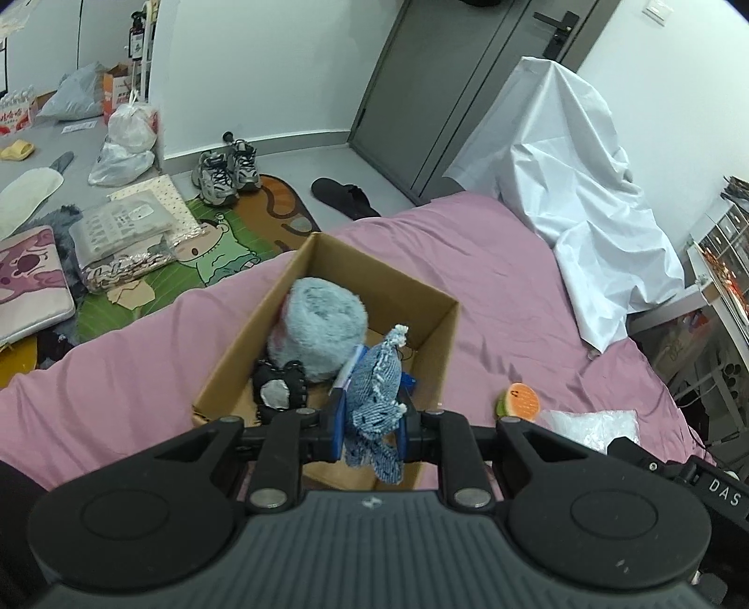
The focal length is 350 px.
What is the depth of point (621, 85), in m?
0.676
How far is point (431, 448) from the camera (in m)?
0.100
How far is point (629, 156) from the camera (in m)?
0.760
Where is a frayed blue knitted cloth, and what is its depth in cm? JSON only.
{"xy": [377, 394], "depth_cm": 13.0}
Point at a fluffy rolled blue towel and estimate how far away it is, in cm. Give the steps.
Position in the image: (323, 323)
Edge pixels: (282, 313), (355, 348)
Apparent size = √((355 − 282)² + (348 − 313)²) = 81 px
Real size ≈ 6.8 cm
Depth = focal length × real size ÷ apparent size = 350 × 6.8 ÷ 81 = 29.4 cm
